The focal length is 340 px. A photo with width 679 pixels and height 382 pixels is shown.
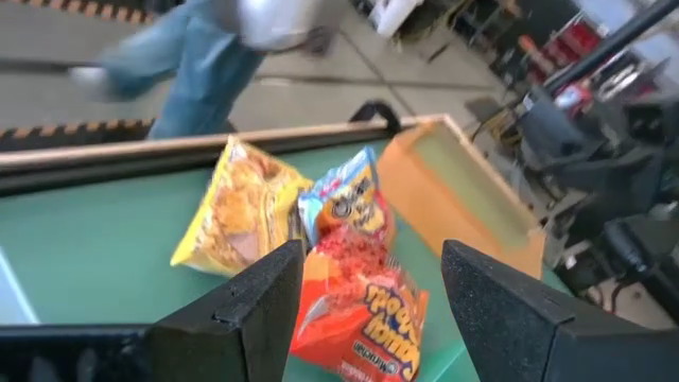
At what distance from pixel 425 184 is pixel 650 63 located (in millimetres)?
4087

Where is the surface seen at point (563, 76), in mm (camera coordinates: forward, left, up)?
(942, -613, 326)

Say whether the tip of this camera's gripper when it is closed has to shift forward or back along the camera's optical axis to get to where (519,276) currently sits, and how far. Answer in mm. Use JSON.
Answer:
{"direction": "back", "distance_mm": 31}

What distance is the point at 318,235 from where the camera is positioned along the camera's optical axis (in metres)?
0.30

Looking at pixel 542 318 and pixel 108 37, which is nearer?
pixel 542 318

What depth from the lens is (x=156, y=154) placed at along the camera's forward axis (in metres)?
0.29

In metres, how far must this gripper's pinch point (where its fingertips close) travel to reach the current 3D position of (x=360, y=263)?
0.17

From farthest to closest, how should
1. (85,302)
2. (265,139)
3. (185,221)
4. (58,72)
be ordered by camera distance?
(58,72) → (265,139) → (185,221) → (85,302)

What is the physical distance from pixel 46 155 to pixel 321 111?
1.99 m

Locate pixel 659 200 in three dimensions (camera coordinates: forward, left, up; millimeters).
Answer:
(317, -296, -5)

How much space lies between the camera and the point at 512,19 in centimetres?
406.0

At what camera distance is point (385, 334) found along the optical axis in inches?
10.56

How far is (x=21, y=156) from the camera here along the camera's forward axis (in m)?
0.23

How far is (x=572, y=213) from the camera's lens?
707 millimetres

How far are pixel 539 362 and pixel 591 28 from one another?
4.89 meters

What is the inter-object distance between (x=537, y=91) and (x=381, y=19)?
2.80 metres

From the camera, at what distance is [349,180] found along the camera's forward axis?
335 millimetres

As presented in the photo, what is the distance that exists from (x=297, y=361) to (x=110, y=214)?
0.18 metres

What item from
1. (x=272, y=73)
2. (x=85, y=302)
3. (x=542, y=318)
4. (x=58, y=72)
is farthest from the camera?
(x=272, y=73)

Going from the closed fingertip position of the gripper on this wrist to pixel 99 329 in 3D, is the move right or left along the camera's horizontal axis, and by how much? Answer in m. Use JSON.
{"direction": "left", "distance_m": 0.035}

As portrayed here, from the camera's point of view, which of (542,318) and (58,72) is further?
(58,72)

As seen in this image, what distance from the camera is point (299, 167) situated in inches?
15.61

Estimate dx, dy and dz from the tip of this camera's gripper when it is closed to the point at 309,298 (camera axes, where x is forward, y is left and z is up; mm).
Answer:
(136, 34, -55)

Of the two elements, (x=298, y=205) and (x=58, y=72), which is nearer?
(x=298, y=205)

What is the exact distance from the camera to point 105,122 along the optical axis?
127.7cm

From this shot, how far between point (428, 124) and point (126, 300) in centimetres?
47.7

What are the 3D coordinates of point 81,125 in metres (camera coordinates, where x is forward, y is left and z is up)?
(1.220, 0.938, 0.248)
